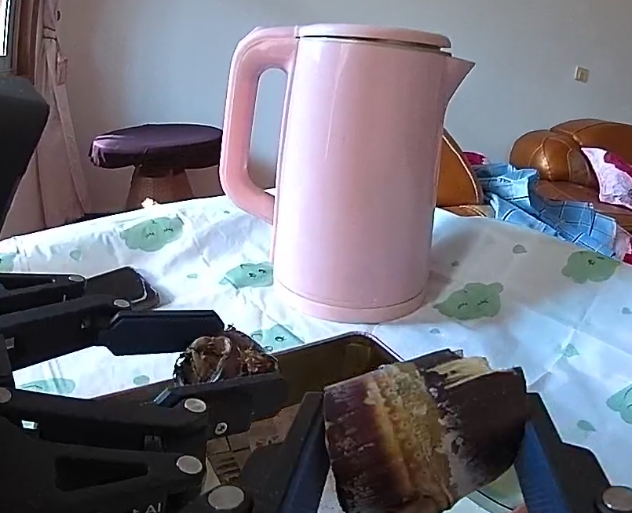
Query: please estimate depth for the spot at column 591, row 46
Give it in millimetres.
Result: around 2361 millimetres
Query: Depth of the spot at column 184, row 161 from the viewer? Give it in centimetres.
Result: around 193.4 centimetres
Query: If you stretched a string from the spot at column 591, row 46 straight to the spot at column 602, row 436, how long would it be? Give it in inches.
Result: around 114.5 inches
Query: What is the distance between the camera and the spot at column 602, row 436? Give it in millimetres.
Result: around 254 millimetres
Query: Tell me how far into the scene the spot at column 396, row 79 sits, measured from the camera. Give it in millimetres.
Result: around 319 millimetres
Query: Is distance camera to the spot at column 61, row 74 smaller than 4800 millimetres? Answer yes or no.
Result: yes
